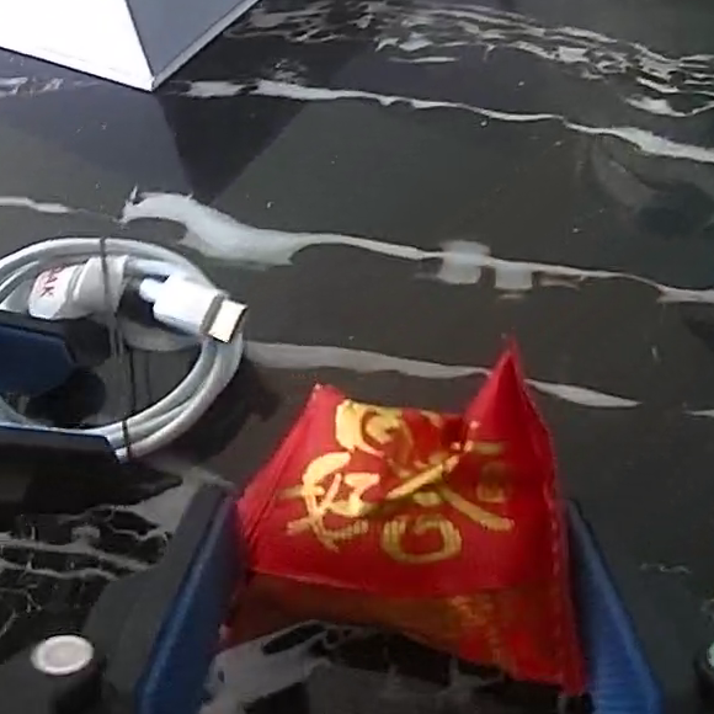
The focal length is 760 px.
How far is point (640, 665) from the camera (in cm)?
7.5
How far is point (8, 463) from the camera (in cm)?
11.6
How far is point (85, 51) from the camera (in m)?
0.221
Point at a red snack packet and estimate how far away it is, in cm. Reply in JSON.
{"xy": [410, 521], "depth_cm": 9.7}
